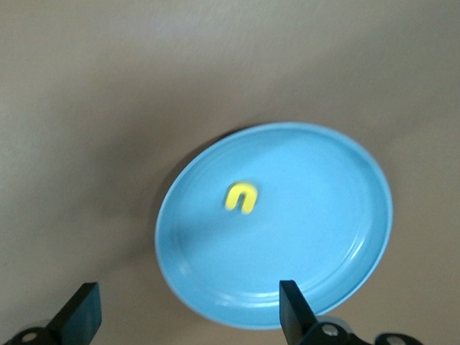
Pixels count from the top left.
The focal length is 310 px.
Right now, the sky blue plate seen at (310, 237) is 154 mm from the gripper tips.
